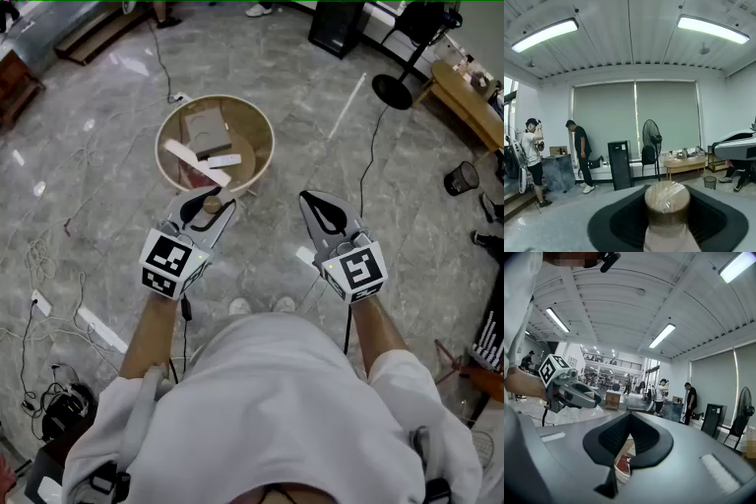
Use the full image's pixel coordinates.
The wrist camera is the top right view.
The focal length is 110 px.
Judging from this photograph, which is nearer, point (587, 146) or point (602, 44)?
point (602, 44)

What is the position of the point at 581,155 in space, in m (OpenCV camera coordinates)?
(-1.034, 0.598, 2.307)

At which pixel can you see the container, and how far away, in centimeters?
(668, 199), 7.2 centimeters

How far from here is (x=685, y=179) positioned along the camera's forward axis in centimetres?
205.6

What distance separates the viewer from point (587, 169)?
244.9 centimetres

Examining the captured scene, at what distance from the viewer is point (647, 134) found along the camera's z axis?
2.285m

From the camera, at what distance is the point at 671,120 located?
2575 millimetres

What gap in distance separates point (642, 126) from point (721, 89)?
7.781ft

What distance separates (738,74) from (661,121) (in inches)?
91.81

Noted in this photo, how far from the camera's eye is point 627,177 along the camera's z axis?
6.700ft

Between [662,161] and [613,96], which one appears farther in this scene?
[613,96]

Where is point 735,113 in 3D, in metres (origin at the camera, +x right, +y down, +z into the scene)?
(2.635, -0.385, 1.995)

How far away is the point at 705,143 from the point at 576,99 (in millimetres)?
3506

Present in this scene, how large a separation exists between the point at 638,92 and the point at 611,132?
1.187 m

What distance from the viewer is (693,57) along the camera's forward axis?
78.08 inches

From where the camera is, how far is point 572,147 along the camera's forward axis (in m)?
2.778

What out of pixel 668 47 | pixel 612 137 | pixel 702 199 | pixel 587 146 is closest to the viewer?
pixel 702 199

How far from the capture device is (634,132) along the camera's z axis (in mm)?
2709
